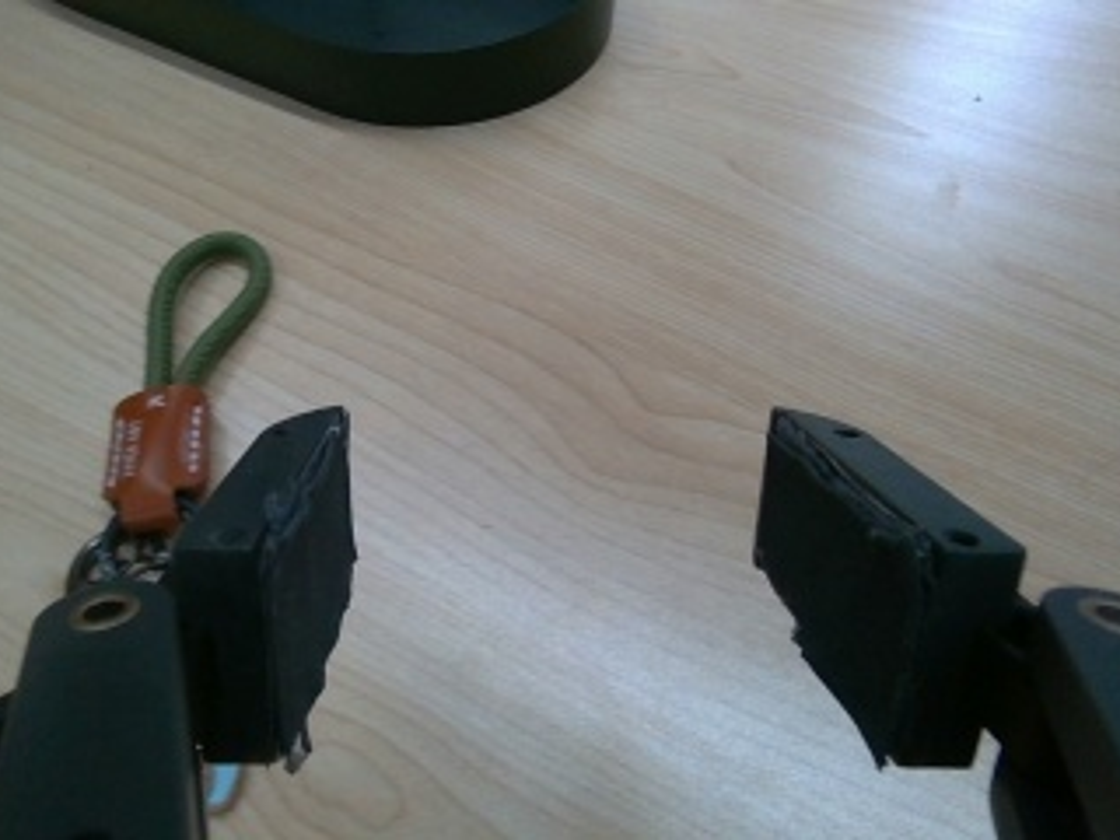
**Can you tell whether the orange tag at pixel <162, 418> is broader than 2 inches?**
no

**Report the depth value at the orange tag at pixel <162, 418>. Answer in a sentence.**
The depth of the orange tag at pixel <162, 418> is 19.9 centimetres.

